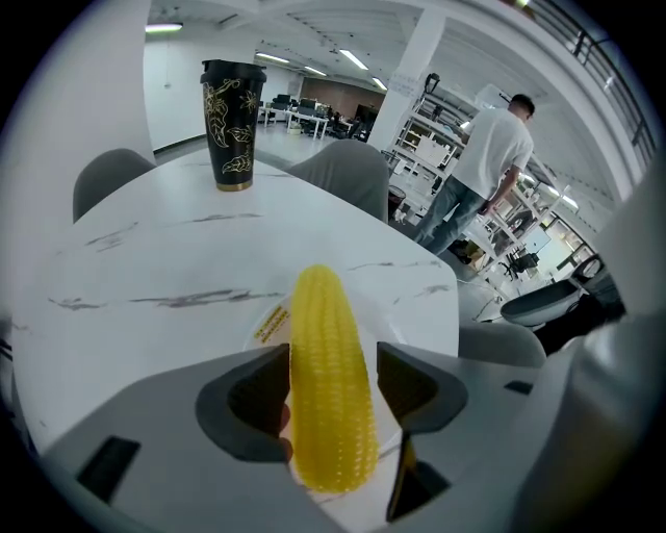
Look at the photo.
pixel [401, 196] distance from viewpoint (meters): 1.5
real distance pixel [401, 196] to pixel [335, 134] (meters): 4.1
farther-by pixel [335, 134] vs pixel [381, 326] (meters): 3.8
